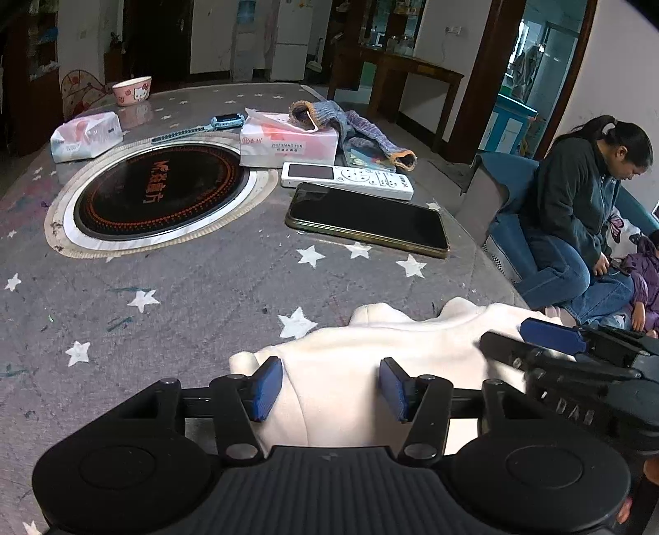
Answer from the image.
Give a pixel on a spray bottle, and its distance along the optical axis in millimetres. No spray bottle in this image
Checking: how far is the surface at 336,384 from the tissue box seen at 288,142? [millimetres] 286
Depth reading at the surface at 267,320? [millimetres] 209
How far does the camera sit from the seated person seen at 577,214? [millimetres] 772
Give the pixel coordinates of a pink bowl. 132,91
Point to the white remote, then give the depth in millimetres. 346,180, 332 mm
